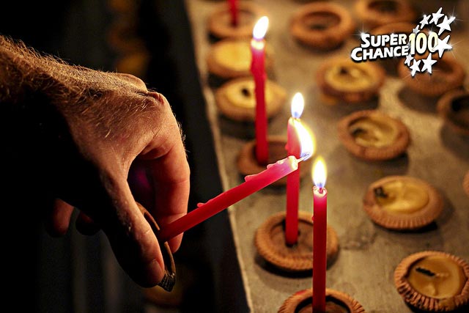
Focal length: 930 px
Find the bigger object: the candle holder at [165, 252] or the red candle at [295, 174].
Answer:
The red candle.
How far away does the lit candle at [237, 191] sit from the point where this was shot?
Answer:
53.1 cm.
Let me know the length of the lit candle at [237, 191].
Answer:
10.3 cm.
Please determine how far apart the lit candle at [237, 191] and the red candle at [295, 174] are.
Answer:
9.2 cm.
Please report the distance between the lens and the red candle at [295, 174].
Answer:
61.5 cm.
